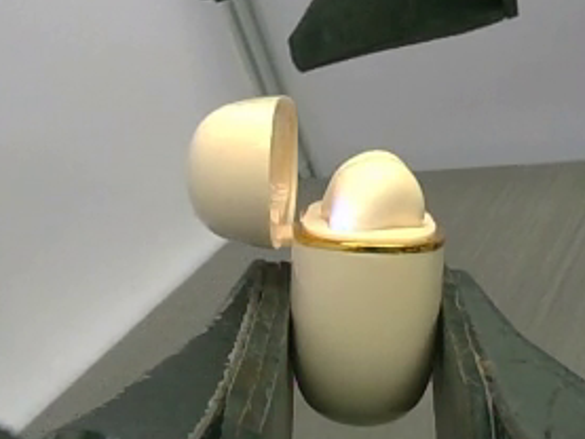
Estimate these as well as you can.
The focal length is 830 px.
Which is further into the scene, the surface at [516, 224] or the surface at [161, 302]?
surface at [161, 302]

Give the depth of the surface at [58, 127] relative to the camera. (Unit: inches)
33.0

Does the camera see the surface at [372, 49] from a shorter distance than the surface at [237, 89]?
Yes.

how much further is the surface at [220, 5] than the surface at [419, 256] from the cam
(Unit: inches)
35.3

